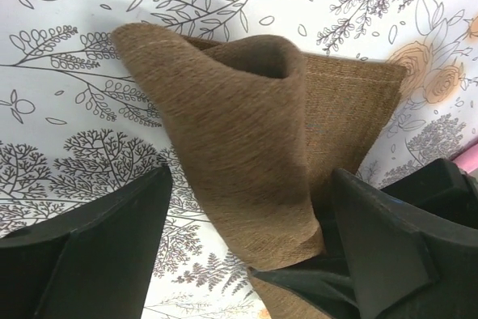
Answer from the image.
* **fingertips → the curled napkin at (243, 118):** 2.0 in
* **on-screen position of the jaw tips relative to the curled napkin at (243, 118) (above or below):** below
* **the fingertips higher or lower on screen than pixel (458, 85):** lower
